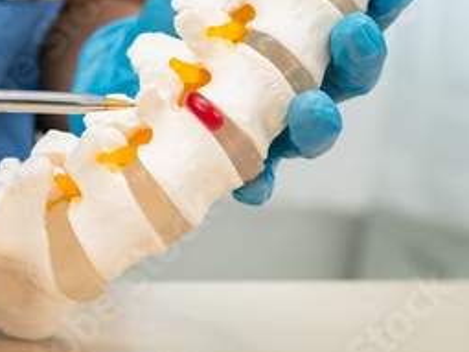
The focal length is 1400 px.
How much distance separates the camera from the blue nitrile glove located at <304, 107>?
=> 53.1 cm
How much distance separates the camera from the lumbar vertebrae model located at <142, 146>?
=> 55.4 cm
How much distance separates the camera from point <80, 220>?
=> 55.0 cm
